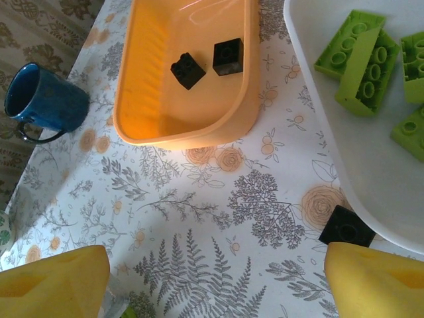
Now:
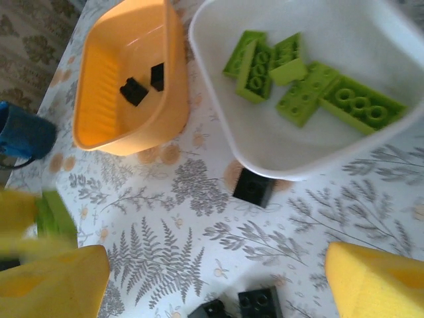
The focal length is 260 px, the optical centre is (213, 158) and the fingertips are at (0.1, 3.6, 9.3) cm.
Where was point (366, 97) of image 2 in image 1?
out of view
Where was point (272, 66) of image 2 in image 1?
[397, 70]
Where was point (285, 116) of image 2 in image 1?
[404, 144]
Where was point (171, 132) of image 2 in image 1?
[236, 134]
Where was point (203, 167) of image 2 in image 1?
[273, 185]
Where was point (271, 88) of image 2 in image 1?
[385, 98]
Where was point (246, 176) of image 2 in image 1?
[342, 217]
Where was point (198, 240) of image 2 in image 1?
[258, 276]
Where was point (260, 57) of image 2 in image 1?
[378, 54]
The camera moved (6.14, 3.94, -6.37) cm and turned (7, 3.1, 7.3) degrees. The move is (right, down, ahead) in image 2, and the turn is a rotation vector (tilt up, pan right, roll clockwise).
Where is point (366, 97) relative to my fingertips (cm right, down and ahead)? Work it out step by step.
Match in image 1: out of view, so can't triangulate
Estimated depth ≈ 23.0 cm
Right of the camera ≈ 13.7 cm
Down from the camera ≈ -5.5 cm
From the fingertips = (right, down, depth) - fingertips = (13.7, -5.5, 23.0) - (0.1, 3.6, 9.3) = (13.6, -9.1, 13.7) cm
Between the fingers? no
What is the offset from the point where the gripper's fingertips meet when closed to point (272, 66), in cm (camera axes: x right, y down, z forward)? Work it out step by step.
Match in image 1: (397, 70)
Lens distortion: small
With the camera's turn undone = (397, 70) rotated by (-7, -3.1, -7.3) degrees = (361, 86)
Shift in x = 361 - 272 = 89 px
Pixels from centre = 361 - 213 = 148 px
Depth = (focal length × move right - pixels from centre × move ahead) / shift = (260 × 6.14 - 148 × (-6.37)) / 89 = (1596.4 - (-942.76)) / 89 = 2539.16 / 89 = 28.5 cm
Right of the camera = (x - centre x) × depth / focal length = (272 - 213) × 28.5 / 260 = 6.5 cm
Down from the camera = (y - centre y) × depth / focal length = (66 - 158) × 28.5 / 260 = -10.1 cm
From the fingertips = (right, down, depth) - fingertips = (6.5, -10.1, 28.5) - (0.1, 3.6, 9.3) = (6.4, -13.7, 19.2) cm
Between the fingers? no
